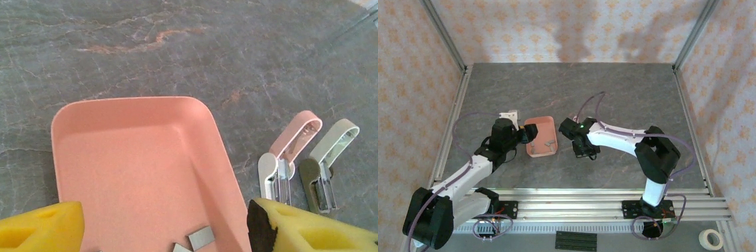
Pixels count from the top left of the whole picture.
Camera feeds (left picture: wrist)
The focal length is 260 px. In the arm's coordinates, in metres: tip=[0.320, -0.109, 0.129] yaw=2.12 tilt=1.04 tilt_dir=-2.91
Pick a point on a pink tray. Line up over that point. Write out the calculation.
Pink tray: at (125, 149)
Going straight down, the gripper lands at: (91, 237)
Gap right in the picture: about 0.021 m
Gap up in the picture: about 0.070 m
Picture right, in the arm's axes = (cos(yaw), sin(yaw)) = (cos(2.12), sin(2.12)) = (-0.522, 0.853)
Picture up, in the arm's axes = (-sin(yaw), cos(yaw)) = (-0.853, -0.522)
Move = gap right * picture right + gap up * picture up = 0.021 * (-0.522, 0.853) + 0.070 * (-0.853, -0.522) = (-0.071, -0.019) m
Target = tip + move = (0.320, -0.109) + (-0.071, -0.019) = (0.249, -0.128) m
Distance to move = sqrt((-0.071)^2 + (-0.019)^2) = 0.073 m
Lined up before moving (within 0.02 m)? 0.073 >= 0.02, so no
